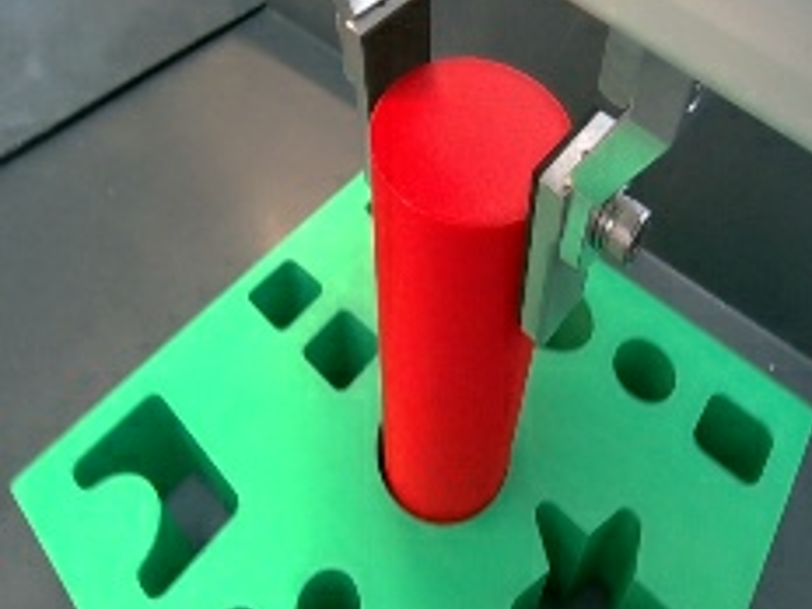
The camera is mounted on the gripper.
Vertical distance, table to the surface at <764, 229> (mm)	44
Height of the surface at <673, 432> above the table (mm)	50
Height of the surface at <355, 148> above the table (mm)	0
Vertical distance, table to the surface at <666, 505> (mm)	50
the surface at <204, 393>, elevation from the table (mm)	50
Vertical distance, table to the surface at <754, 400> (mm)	50
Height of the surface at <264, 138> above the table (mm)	0
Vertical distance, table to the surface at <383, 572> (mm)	50
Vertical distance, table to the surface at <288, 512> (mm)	50
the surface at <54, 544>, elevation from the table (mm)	49
